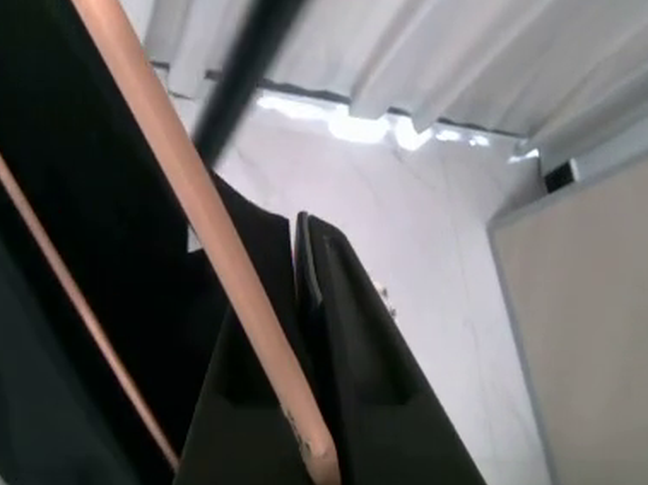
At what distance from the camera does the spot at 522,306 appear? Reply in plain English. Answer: The spot at 522,306 is at a depth of 5 ft.
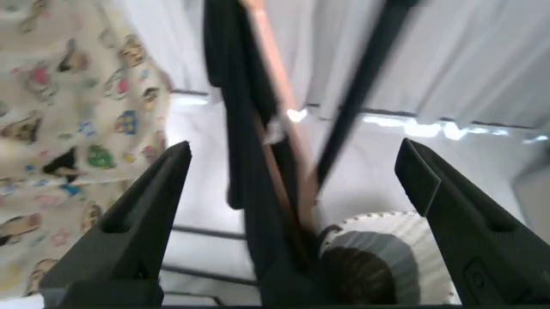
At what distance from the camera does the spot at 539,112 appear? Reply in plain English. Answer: The spot at 539,112 is at a depth of 4 ft.
